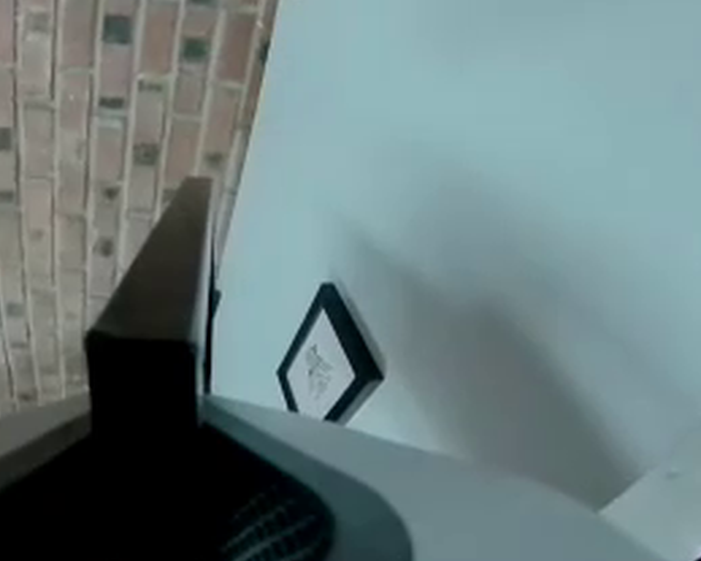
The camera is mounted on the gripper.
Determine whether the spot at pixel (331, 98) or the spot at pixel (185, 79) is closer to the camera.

spot at pixel (331, 98)

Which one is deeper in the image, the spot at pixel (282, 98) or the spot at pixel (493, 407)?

spot at pixel (282, 98)

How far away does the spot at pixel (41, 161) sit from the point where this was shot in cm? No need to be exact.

46

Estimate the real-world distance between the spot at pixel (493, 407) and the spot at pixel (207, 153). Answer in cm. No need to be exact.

52

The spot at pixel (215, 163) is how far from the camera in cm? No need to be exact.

60

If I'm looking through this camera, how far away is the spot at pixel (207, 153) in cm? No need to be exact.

59

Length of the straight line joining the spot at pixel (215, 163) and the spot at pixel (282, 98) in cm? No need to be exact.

18

